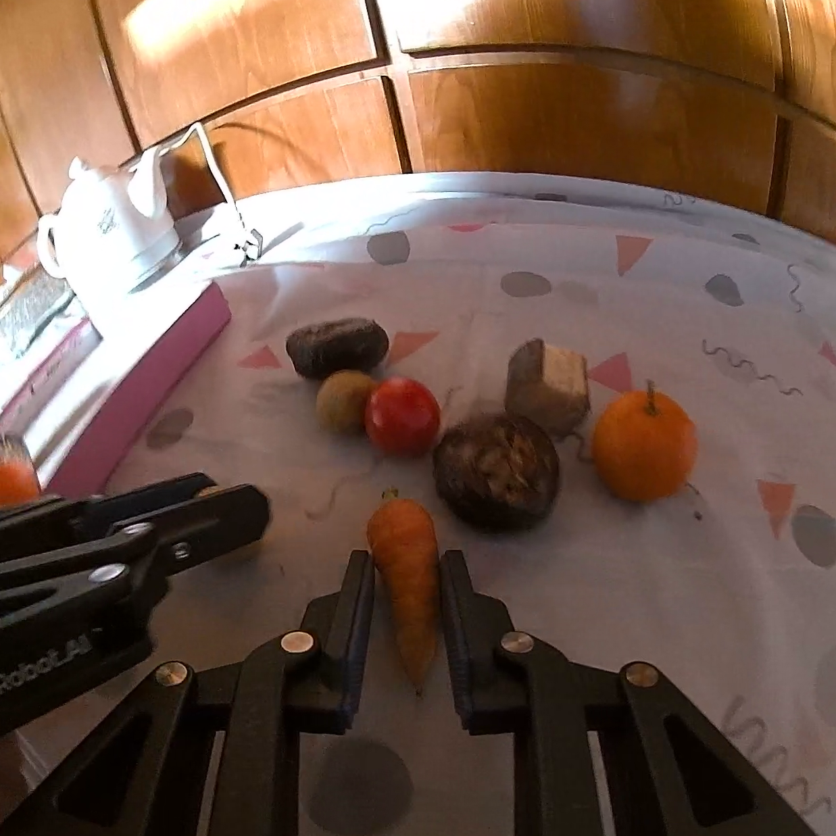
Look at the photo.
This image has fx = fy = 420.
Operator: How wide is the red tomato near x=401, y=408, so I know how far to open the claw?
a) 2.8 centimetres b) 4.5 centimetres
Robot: a
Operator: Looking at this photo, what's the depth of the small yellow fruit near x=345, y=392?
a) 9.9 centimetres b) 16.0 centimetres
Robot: b
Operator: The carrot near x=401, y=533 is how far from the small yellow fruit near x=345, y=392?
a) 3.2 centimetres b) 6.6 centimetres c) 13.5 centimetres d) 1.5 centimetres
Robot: b
